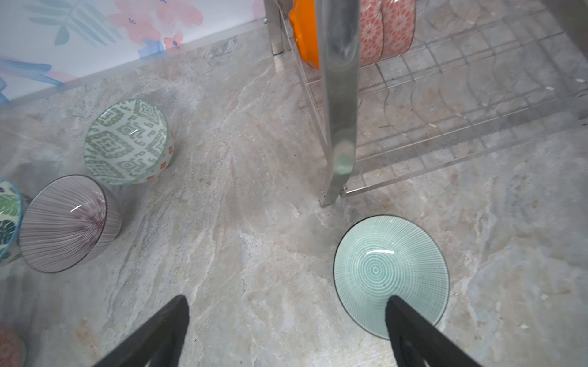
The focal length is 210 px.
> If this photo were printed and then turned round through a half circle, which side would the purple-lined bowl at pixel [70, 226] be on, right or left?
right
> If the teal ringed bowl at pixel [439, 265] were dragged vertically to the bottom of the photo, would the bottom-left quarter contain it?
no
> If I flick the green geometric bowl at pixel [389, 257] sideways toward whichever left-or-right border of the image is farthest, does it go left or right?
left
> If someone accidentally deleted half the image and the green geometric bowl at pixel [389, 257] survived, which half went, left or right?
left
